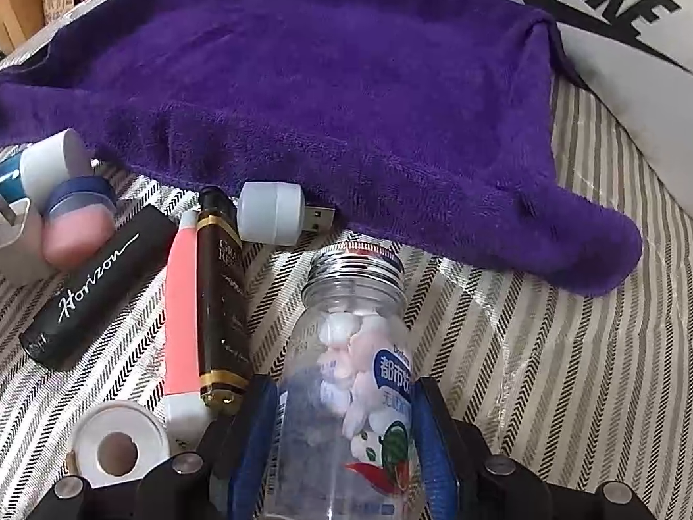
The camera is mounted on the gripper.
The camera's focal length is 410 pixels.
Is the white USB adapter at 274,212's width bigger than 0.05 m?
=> No
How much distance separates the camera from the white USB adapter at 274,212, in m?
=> About 0.138 m from the camera.
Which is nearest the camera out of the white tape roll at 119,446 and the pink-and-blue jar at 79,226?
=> Pretty sure it's the white tape roll.
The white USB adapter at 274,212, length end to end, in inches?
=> It's about 1.4 in long.
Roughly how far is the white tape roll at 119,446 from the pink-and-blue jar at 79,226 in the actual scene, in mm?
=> Roughly 96 mm in a straight line.
